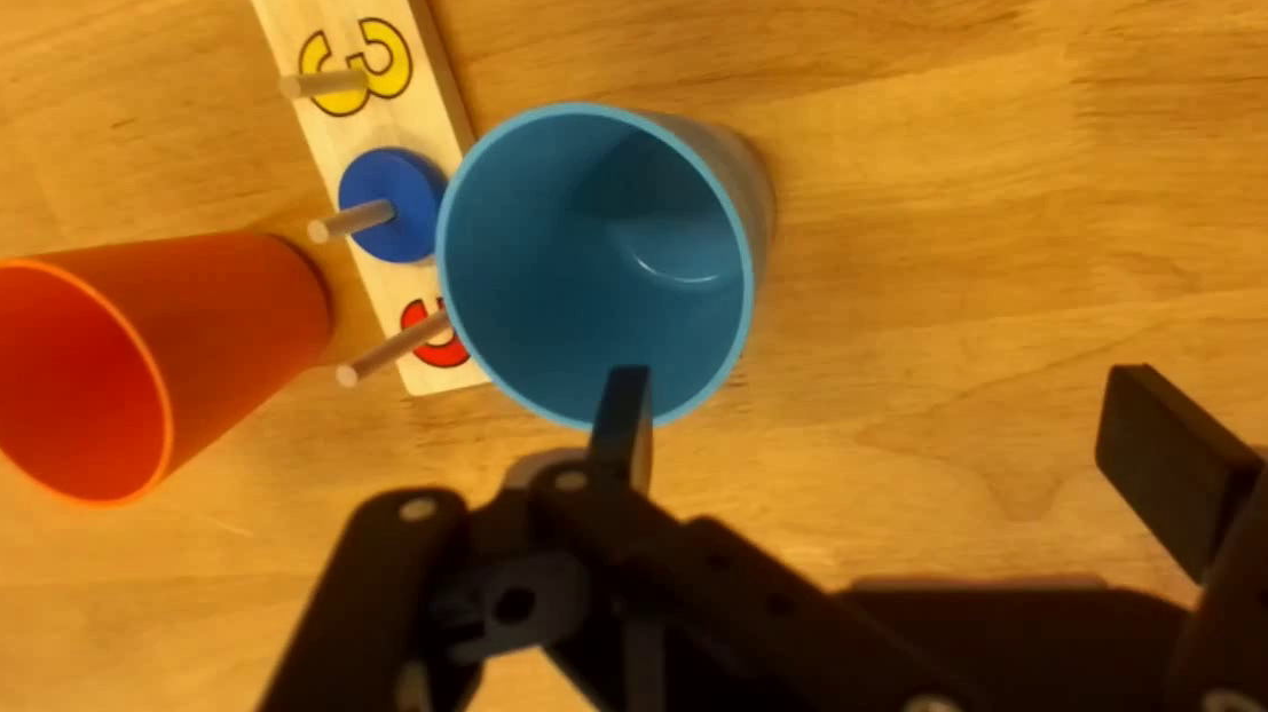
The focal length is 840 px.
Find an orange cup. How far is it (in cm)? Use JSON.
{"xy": [243, 323], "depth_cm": 26.8}
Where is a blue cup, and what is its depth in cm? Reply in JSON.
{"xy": [545, 253], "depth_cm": 24.0}
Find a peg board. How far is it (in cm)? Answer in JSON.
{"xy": [336, 104], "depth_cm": 27.5}
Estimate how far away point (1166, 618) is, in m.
0.091
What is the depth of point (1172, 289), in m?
0.245
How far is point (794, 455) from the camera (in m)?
0.290
